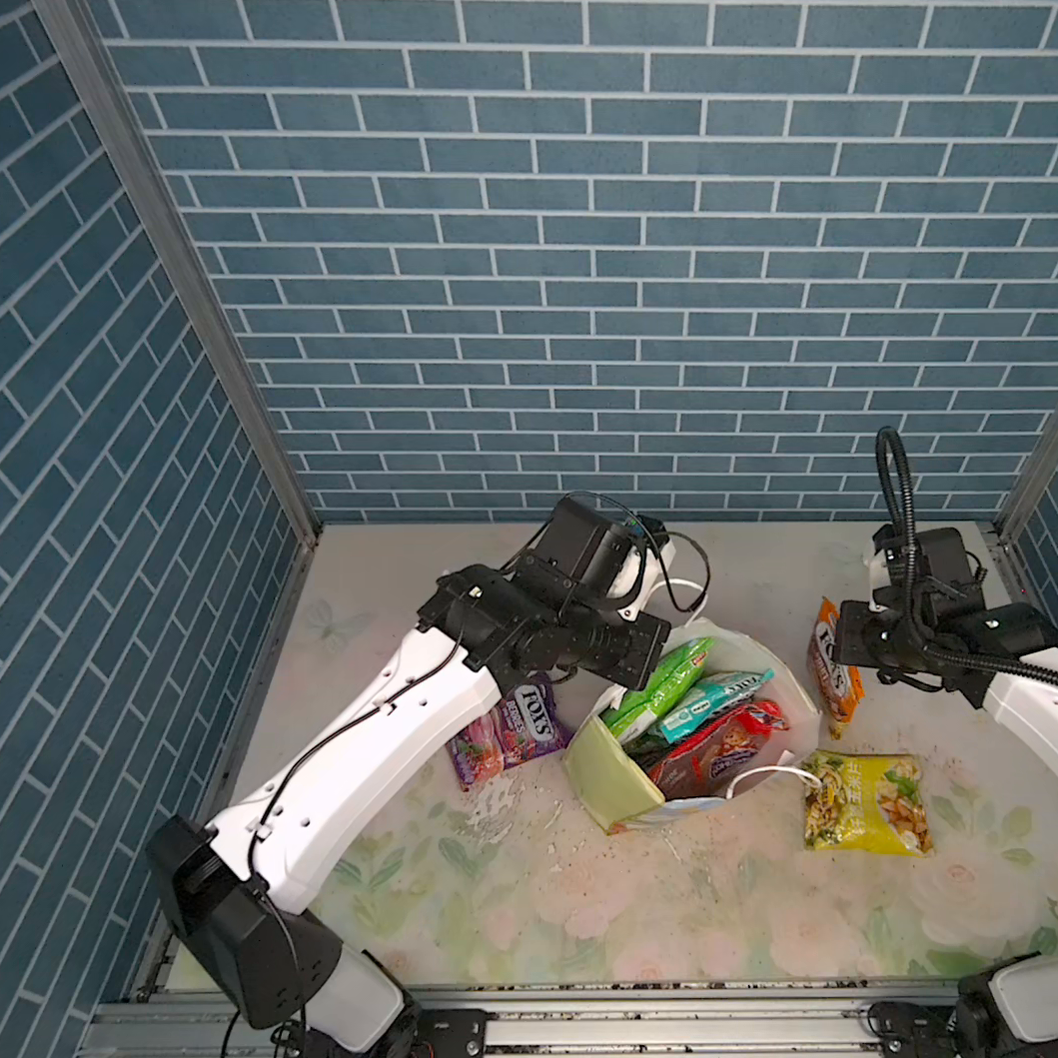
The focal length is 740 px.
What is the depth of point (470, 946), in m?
0.822
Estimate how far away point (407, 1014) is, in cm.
65.7
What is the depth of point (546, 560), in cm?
54.4
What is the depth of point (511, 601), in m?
0.496
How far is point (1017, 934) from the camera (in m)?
0.835
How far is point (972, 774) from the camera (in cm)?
92.9
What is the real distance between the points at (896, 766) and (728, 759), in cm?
23.1
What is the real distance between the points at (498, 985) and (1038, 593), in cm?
100.3
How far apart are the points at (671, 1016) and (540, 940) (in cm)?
16.3
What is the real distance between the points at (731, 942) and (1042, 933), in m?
0.353
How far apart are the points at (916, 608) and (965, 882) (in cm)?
45.1
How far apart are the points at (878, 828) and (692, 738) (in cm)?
28.6
